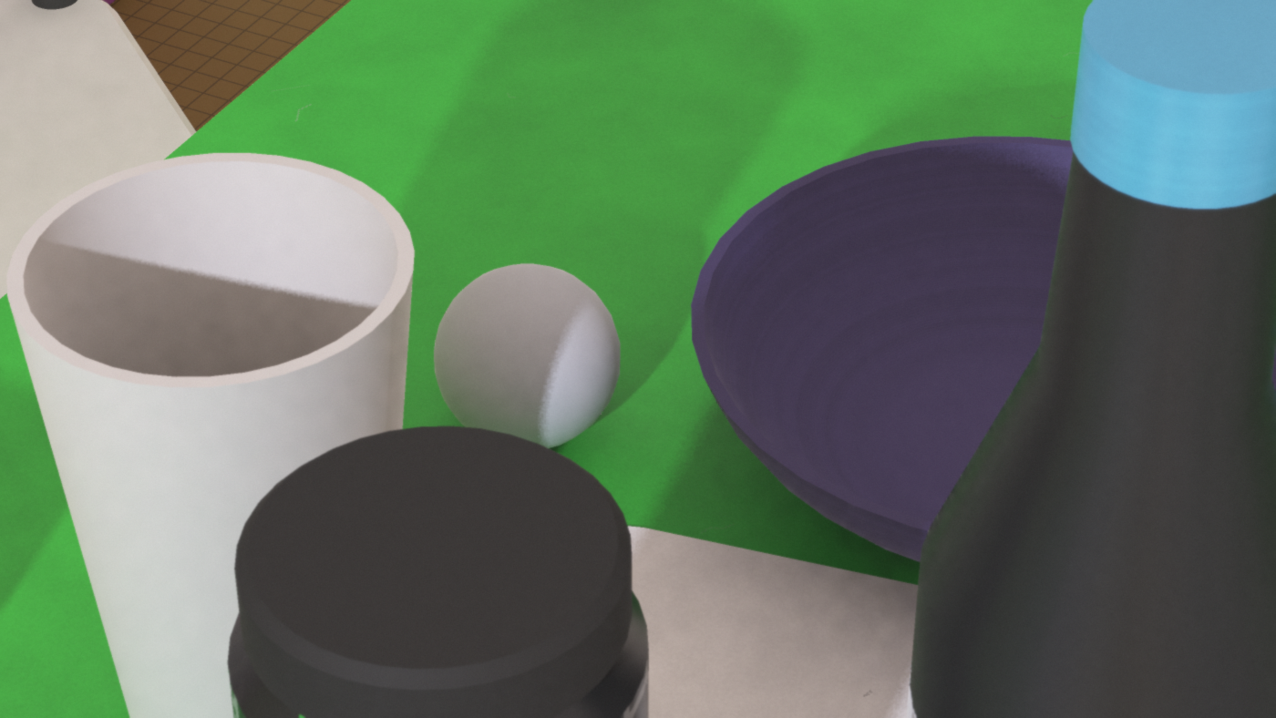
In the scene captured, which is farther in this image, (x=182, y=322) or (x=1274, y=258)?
(x=182, y=322)

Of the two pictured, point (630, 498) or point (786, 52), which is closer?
point (630, 498)

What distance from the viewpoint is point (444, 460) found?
1.395ft

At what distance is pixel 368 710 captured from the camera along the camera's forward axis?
1.290 ft

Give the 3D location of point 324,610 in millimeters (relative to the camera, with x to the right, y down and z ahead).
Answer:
(-44, 35, 399)

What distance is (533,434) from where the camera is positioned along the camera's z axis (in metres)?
0.645

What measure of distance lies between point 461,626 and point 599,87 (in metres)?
0.410

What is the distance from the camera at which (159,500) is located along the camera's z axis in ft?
1.707

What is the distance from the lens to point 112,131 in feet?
5.159

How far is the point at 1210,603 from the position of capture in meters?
0.393

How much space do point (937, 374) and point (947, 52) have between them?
156mm

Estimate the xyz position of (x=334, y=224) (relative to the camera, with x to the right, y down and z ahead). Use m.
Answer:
(-0.059, -0.026, 0.556)

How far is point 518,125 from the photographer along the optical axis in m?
0.775

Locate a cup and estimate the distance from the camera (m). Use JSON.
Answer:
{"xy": [202, 444], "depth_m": 0.509}

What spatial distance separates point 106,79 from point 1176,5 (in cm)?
130.4

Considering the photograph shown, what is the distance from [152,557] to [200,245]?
0.068 metres

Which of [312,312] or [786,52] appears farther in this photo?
[786,52]

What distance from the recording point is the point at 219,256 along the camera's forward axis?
0.567 metres
